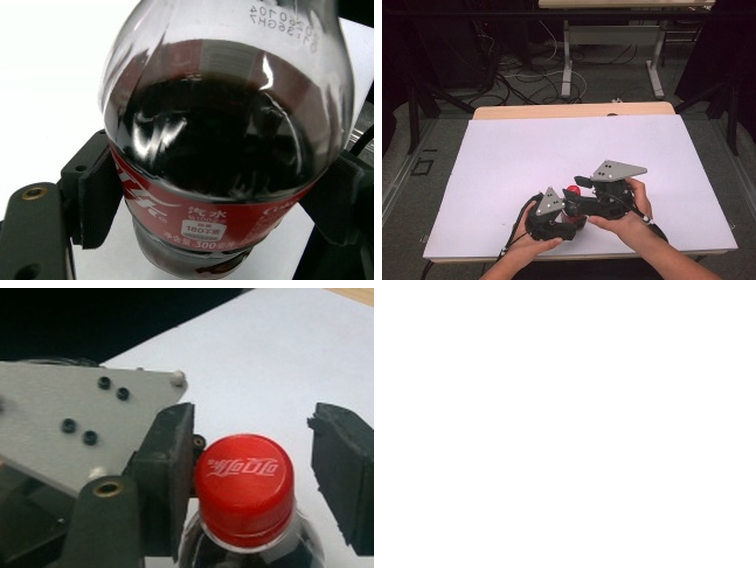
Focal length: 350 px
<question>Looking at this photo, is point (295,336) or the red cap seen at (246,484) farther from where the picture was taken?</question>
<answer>point (295,336)</answer>
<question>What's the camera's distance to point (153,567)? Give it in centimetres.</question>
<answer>28.7 centimeters</answer>
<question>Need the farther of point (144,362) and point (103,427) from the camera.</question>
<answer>point (144,362)</answer>
